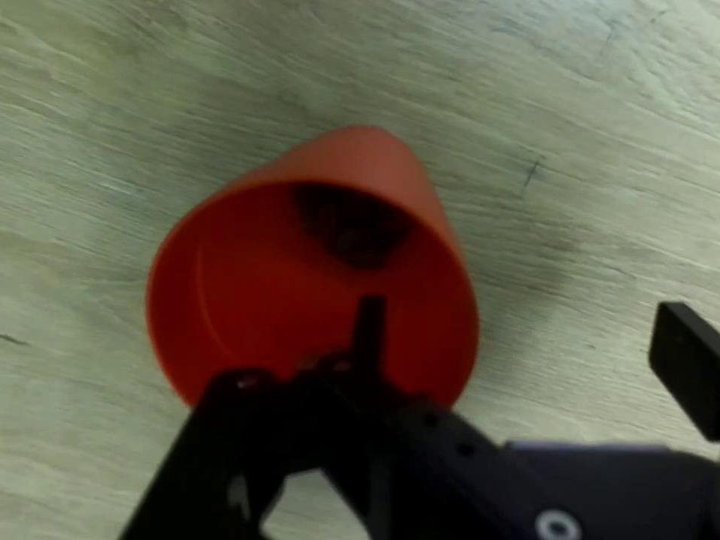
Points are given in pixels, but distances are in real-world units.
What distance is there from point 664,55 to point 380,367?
0.191 metres

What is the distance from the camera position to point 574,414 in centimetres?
29.7

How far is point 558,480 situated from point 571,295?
0.198 metres

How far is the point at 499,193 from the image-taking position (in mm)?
251

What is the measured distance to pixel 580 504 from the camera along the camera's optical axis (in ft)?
0.248

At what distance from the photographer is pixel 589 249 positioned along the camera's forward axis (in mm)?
257

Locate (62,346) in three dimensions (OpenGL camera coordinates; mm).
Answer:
(-159, -41, -310)

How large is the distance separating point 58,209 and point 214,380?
206 mm

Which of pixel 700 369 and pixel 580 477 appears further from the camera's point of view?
pixel 700 369

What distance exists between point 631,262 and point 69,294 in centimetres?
28.3

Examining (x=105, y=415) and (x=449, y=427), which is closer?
(x=449, y=427)

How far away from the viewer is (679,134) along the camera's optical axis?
0.761ft

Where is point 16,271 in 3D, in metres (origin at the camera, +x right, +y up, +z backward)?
(-0.172, -0.001, -0.294)

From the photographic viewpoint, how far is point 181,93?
248 mm

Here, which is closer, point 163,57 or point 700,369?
point 700,369

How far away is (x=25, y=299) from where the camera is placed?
0.300 m

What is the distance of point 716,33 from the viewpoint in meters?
0.215
